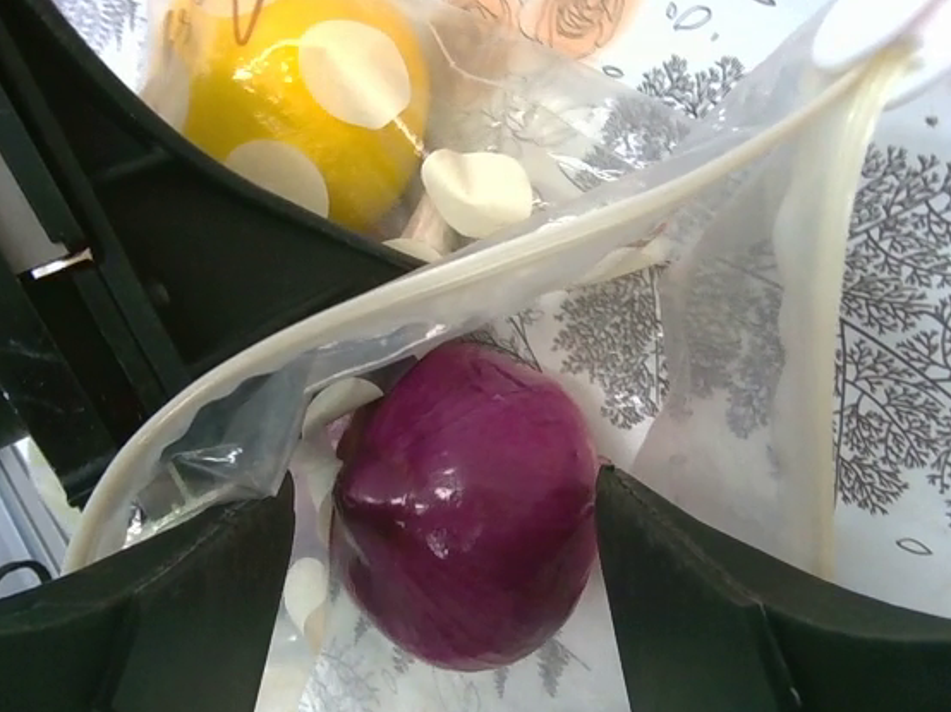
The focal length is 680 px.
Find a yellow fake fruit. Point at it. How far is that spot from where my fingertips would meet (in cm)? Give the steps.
Where the fingertips would meet: at (444, 485), depth ≈ 14.9 cm
Yellow fake fruit: at (296, 81), depth ≈ 16.8 cm
Forward = object depth − fingertip depth = 16.8 − 14.9 = 1.9 cm
Right of the fingertips ≈ -3.7 cm
Down from the fingertips ≈ -9.8 cm
Distance = √(forward² + right² + down²) = √(1.9² + (-3.7)² + (-9.8)²) = 10.6 cm
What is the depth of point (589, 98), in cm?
17.8
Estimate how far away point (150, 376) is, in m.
0.12
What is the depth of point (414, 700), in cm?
22.8
